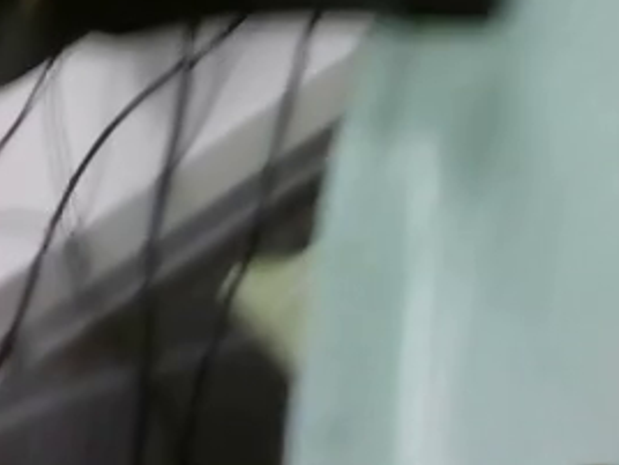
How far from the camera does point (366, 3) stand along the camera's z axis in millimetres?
229

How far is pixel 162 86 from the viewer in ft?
2.893

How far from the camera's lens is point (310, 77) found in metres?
0.806

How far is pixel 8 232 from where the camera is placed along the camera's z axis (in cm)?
86.9

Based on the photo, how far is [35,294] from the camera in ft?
2.774

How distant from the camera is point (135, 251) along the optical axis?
2.767 feet

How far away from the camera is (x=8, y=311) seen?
33.60 inches

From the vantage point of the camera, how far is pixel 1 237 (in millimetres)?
869

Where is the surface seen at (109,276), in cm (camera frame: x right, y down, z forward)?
(-12.1, 2.6, 84.9)

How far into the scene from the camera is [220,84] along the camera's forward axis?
0.842 m
